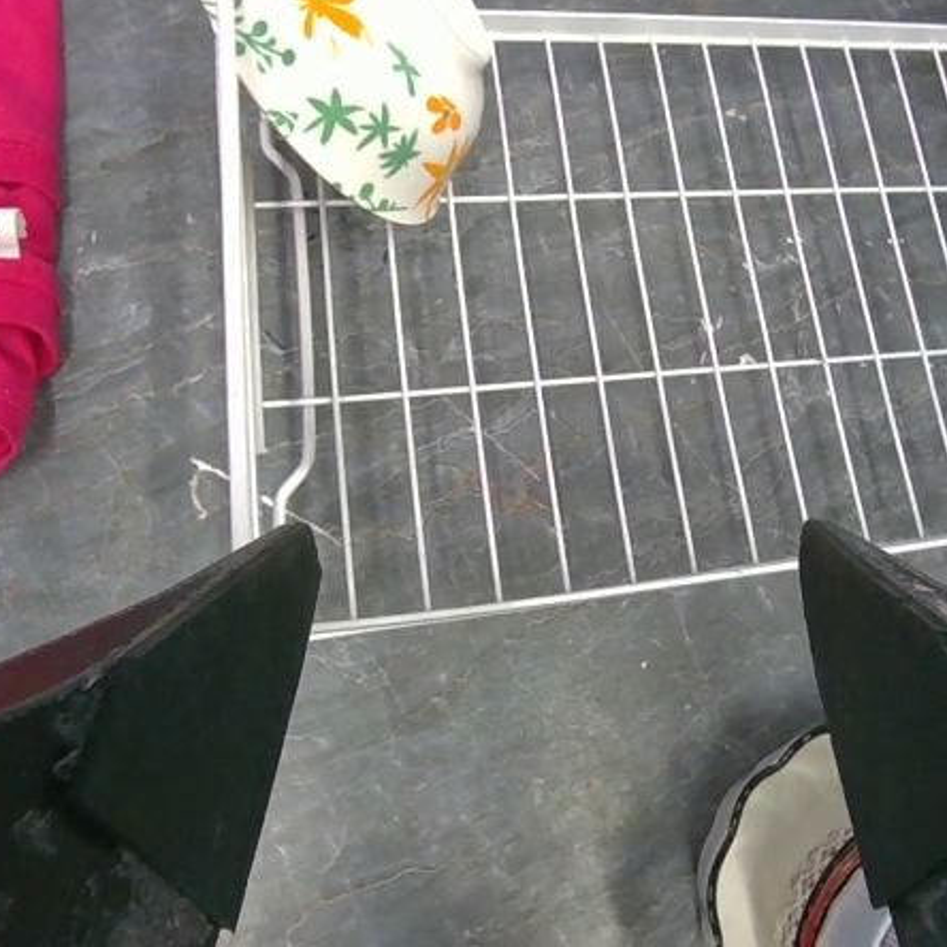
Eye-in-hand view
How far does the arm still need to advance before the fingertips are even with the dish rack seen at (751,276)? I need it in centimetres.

Close to 25.0cm.

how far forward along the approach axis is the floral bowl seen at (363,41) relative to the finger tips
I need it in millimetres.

Approx. 179mm.

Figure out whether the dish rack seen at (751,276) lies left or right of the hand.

I'm going with right.

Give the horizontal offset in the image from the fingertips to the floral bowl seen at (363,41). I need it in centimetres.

About 6.0cm to the left.

